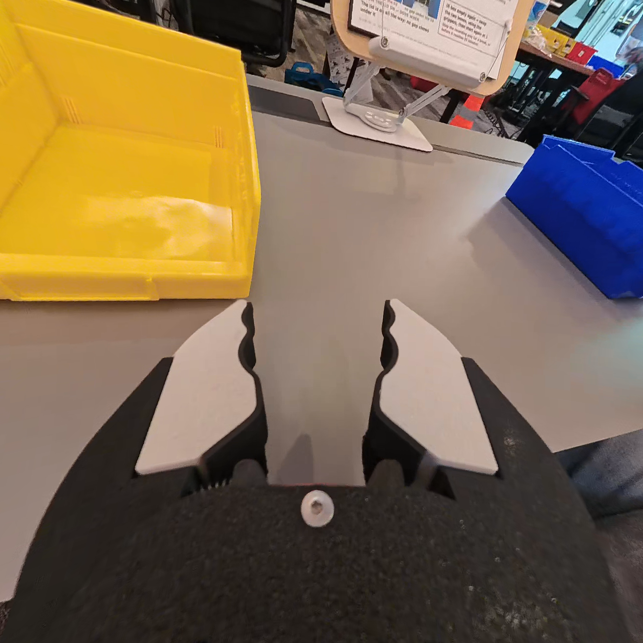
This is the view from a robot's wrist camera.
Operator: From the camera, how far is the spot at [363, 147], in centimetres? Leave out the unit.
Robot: 49.3
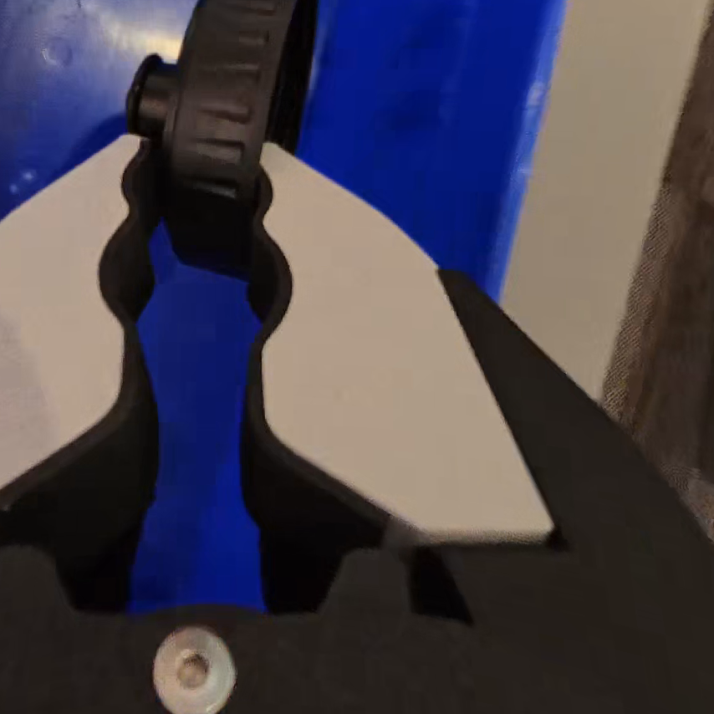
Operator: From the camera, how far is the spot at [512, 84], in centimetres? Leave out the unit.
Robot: 15.7
